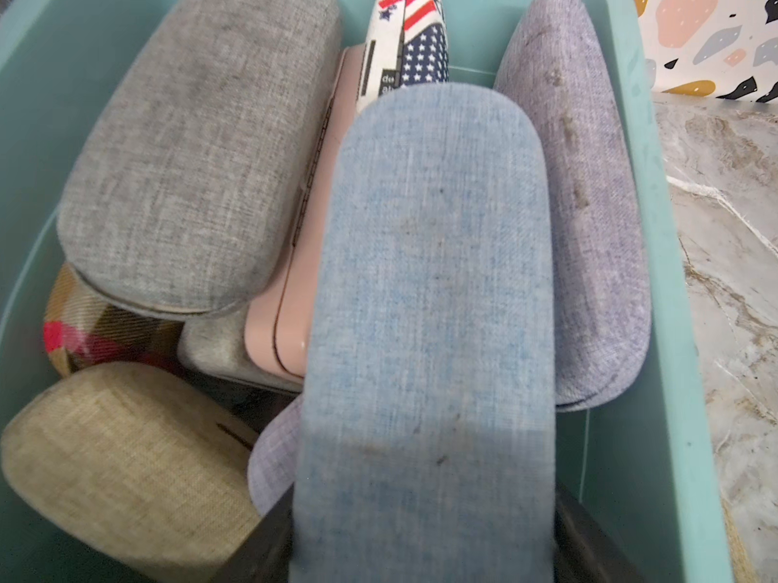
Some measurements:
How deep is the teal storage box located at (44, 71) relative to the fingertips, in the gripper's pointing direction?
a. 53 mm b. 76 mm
b
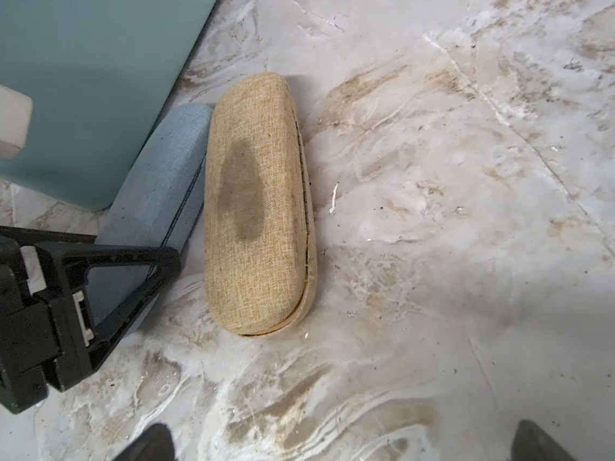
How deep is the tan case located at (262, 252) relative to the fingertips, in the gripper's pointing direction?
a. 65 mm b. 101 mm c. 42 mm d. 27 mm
b
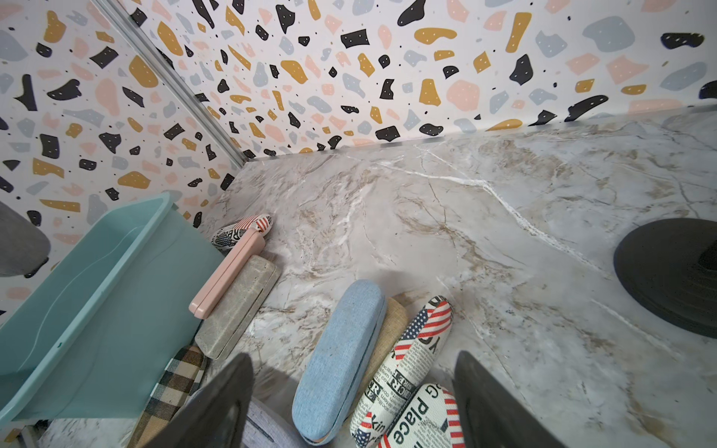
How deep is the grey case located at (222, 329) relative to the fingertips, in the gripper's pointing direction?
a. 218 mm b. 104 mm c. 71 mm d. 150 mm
a
